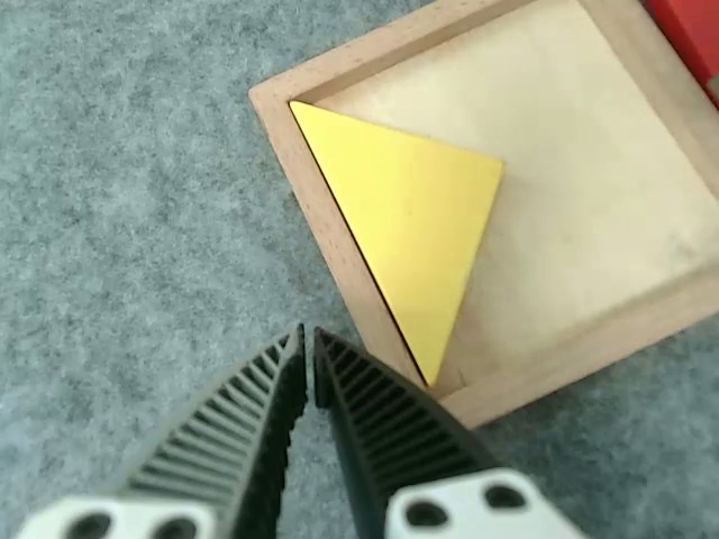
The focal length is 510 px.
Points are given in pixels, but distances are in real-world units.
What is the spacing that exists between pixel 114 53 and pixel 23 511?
0.459 feet

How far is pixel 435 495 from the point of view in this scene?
6.9 centimetres

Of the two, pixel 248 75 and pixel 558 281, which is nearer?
pixel 558 281

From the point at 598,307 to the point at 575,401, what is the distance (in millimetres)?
25

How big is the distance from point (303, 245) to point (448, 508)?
9.1 centimetres

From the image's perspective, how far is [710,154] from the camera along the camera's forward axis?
0.138 metres

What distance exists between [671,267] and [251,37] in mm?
140

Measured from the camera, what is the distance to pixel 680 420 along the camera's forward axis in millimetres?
125

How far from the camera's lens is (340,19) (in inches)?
6.28

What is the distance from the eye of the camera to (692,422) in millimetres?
125

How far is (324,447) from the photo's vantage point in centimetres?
13.3

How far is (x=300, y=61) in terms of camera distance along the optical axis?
0.158 meters

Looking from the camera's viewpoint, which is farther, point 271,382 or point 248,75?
point 248,75

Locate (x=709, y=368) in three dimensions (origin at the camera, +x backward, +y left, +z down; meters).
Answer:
(-0.127, -0.088, 0.024)

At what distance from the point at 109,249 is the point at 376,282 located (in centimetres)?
8.0

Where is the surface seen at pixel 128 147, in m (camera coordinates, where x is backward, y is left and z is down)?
(-0.158, 0.071, -0.039)

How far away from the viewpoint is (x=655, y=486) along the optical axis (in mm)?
123

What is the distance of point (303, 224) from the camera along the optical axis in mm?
147

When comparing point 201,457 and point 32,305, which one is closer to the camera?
point 201,457

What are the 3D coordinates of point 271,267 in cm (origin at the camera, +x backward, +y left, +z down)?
(-14.5, 2.5, -0.2)

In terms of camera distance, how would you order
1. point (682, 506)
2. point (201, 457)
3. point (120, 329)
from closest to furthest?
point (201, 457)
point (682, 506)
point (120, 329)

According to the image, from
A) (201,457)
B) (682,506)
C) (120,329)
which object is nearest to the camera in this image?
(201,457)

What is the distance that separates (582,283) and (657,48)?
0.073 m
